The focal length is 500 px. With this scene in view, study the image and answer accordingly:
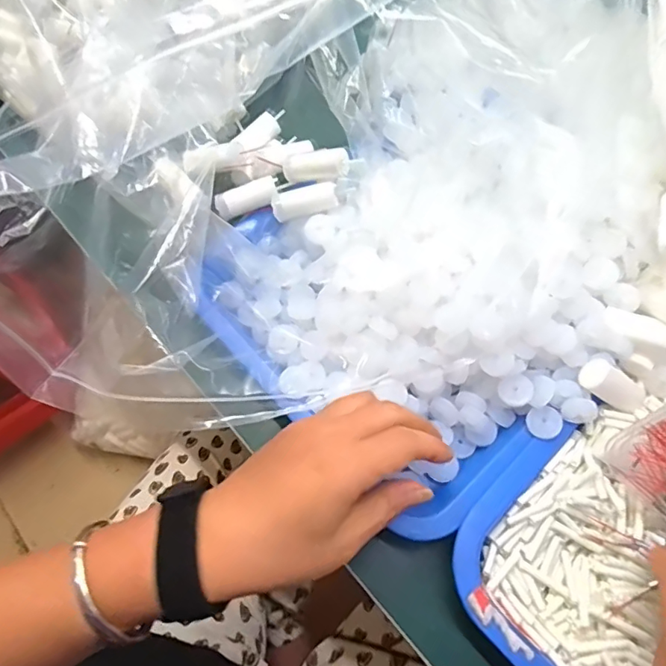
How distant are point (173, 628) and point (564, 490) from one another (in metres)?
0.350

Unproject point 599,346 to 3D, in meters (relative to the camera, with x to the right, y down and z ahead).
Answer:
(0.172, 0.008, 0.324)

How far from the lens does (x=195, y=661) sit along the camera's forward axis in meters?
0.419

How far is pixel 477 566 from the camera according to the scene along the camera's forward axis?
295 millimetres

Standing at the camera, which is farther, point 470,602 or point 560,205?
point 560,205

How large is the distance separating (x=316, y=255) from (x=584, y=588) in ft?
0.901

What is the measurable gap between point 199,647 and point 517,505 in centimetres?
31.3

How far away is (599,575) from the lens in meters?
0.299

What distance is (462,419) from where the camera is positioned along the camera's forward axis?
0.331 meters

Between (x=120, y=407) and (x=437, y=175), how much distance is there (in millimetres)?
804

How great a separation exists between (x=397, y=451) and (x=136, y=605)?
0.469 feet

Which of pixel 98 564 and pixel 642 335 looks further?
pixel 642 335

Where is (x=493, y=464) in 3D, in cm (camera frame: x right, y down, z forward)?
(10.2, 8.3, 32.0)

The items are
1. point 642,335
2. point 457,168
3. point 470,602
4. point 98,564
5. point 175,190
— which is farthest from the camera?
point 457,168

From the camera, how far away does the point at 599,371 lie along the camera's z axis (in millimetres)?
311

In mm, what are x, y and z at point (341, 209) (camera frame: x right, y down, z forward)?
(6, -92, 375)

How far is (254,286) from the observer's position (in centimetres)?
39.2

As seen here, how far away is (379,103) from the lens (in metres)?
0.437

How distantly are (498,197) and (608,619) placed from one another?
0.911ft

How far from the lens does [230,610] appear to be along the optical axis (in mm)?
481

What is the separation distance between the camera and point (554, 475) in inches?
12.47

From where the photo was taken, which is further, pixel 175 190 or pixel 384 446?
pixel 175 190

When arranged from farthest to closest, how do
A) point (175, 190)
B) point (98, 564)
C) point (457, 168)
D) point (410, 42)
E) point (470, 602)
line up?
point (410, 42) > point (457, 168) > point (175, 190) > point (470, 602) > point (98, 564)
